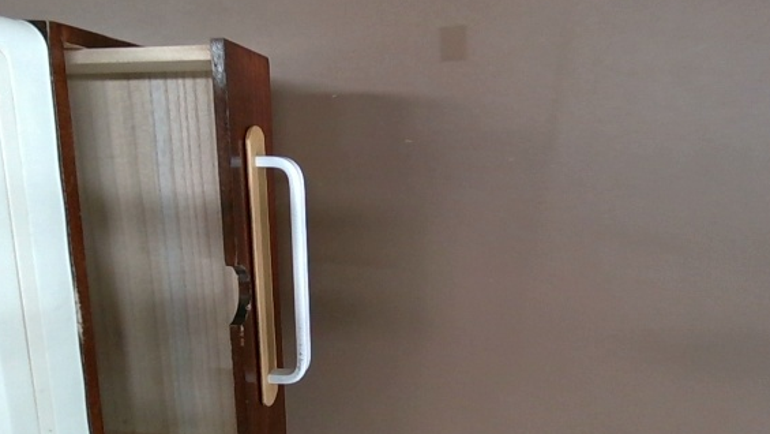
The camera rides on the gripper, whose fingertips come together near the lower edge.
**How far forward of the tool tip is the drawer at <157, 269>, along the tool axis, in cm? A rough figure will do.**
26 centimetres along the approach axis.

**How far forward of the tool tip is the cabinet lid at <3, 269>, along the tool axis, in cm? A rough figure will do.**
14 centimetres along the approach axis.

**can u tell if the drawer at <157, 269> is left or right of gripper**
From what I can see, left.

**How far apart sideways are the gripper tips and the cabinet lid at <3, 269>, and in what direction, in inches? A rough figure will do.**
For the cabinet lid at <3, 269>: 8 inches left.

